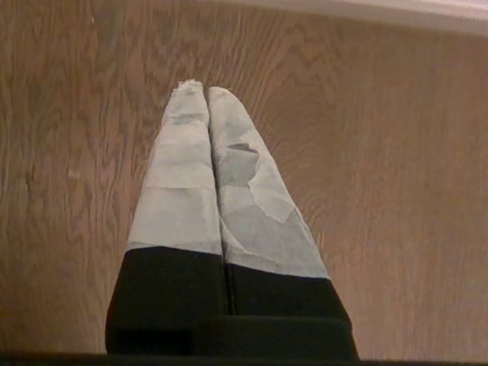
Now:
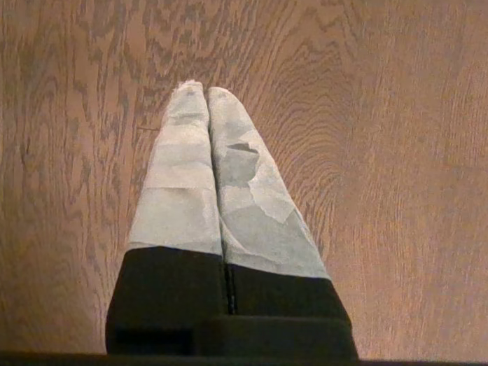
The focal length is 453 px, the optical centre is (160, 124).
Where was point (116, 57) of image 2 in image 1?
[117, 89]
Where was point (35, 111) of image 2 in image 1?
[40, 141]
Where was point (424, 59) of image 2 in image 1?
[401, 91]
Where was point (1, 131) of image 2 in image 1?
[7, 159]
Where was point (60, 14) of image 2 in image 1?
[66, 51]
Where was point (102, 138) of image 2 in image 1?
[103, 166]
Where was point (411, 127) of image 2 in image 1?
[393, 154]
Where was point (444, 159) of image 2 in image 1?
[426, 184]
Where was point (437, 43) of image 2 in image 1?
[413, 76]
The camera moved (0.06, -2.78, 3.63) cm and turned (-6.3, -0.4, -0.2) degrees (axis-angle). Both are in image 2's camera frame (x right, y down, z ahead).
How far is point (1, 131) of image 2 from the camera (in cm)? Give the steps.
Match in image 1: (7, 159)
Lens distortion: small
Corrected for the turn = (7, 159) rotated by (6.3, 0.4, 0.2) degrees = (11, 109)
Shift in y = 109 - 131 = -22 px
Pixels from centre = 109 - 124 = -15 px
Depth = (focal length · move down - pixels from centre · move ahead) / shift = (453 · (-2.78) - (-15) · 3.63) / (-22) = (-1259.34 - (-54.45)) / (-22) = -1204.89 / (-22) = 54.8 cm
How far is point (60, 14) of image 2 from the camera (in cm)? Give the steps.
Match in image 1: (66, 51)
Lens distortion: small
Corrected for the turn = (66, 51) rotated by (6.3, 0.4, 0.2) degrees = (67, -1)
Shift in y = -1 - 14 = -15 px
Pixels from centre = -1 - 124 = -125 px
Depth = (focal length · move down - pixels from centre · move ahead) / shift = (453 · (-2.78) - (-125) · 3.63) / (-15) = (-1259.34 - (-453.75)) / (-15) = -805.59 / (-15) = 53.7 cm
